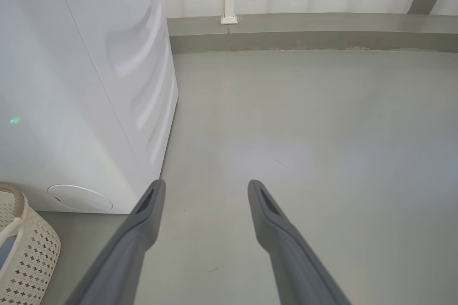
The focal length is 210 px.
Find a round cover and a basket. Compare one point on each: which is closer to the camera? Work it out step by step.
Round cover: at (80, 198), depth ≈ 34.9 cm
Basket: at (34, 249), depth ≈ 30.3 cm
Compare the depths: 30.3 < 34.9
Closer: basket
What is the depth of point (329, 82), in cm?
66.5
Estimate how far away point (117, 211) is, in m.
0.379
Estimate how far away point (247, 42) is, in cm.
82.8
